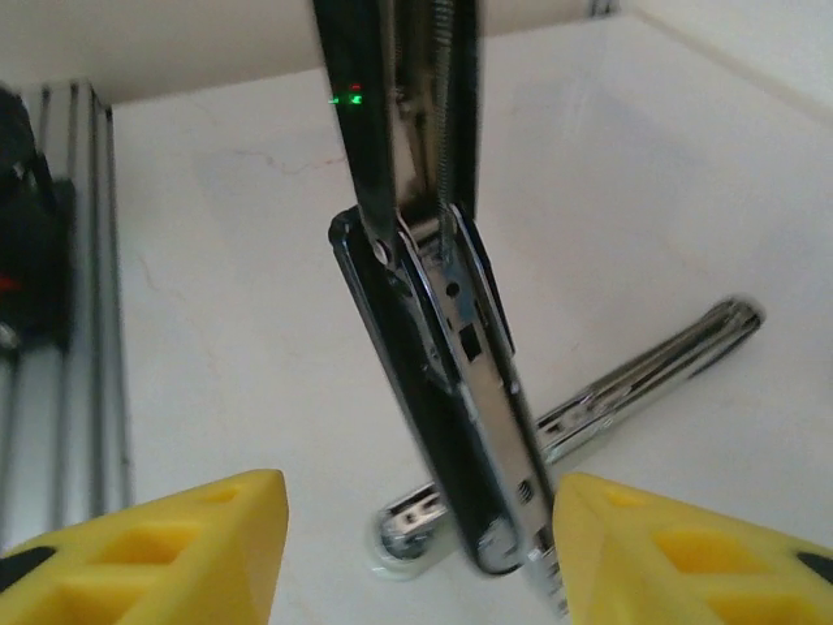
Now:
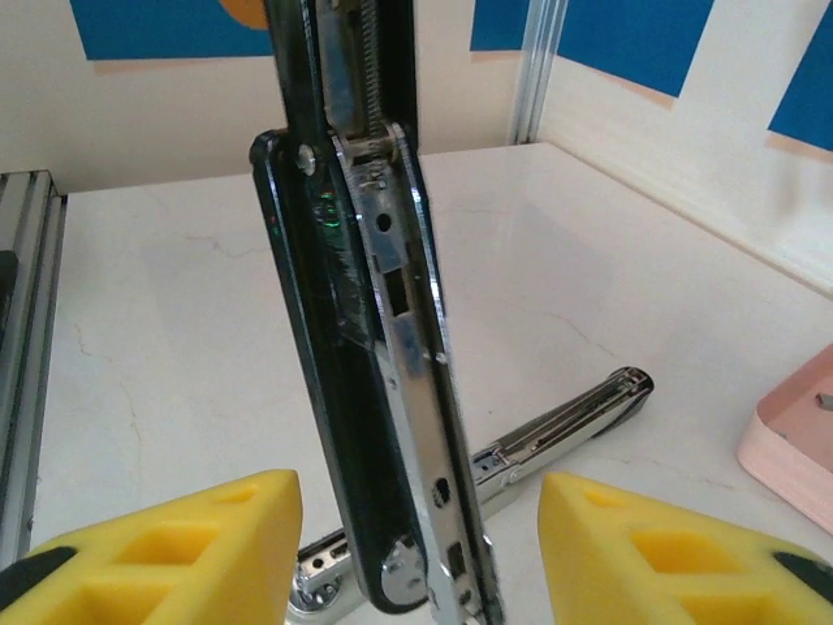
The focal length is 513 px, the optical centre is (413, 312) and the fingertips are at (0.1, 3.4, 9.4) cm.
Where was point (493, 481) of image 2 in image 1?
[584, 432]
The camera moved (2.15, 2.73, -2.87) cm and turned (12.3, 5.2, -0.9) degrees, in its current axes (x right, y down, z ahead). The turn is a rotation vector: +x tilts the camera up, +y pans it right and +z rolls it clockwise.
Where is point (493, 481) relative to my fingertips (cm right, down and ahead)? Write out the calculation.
In image 1: (584, 432)
Lens distortion: small
Corrected for the turn = (584, 432) rotated by (-12.3, -5.2, 0.9) degrees = (542, 554)
Shift in y = 554 − 481 = 73 px
Pixels from centre = 554 − 312 = 242 px
Depth = (focal length × move down − pixels from centre × move ahead) / shift = (513 × 2.73 − 242 × (-2.87)) / 73 = (1400.49 − (-694.54)) / 73 = 2095.03 / 73 = 28.7 cm
Right of the camera = (x − centre x) × depth / focal length = (493 − 413) × 28.7 / 513 = 4.5 cm
Down from the camera = (y − centre y) × depth / focal length = (481 − 312) × 28.7 / 513 = 9.5 cm
Offset = (right, down, depth) − fingertips = (4.5, 9.5, 28.7) − (0.1, 3.4, 9.4) = (4.4, 6.1, 19.3) cm
Between the fingers? no
